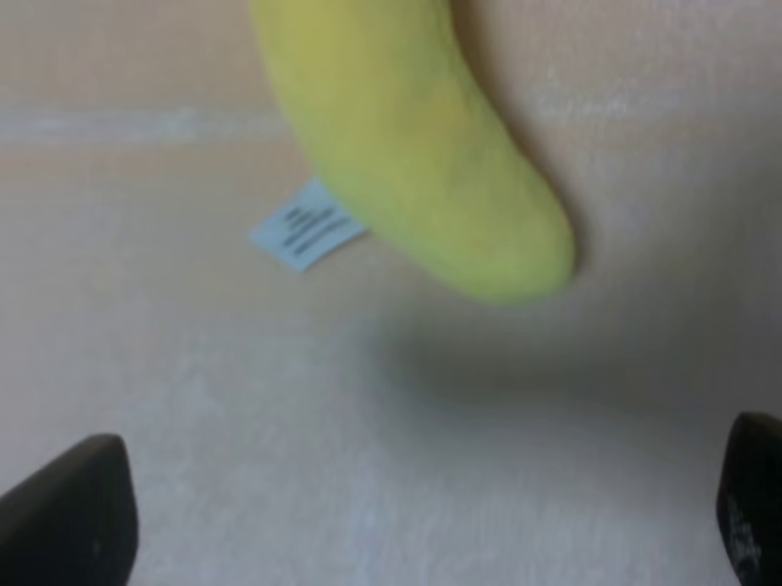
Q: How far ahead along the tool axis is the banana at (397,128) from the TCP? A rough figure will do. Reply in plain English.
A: To be level with the banana at (397,128), the gripper must still advance 3 inches.
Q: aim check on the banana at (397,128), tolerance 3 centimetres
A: no
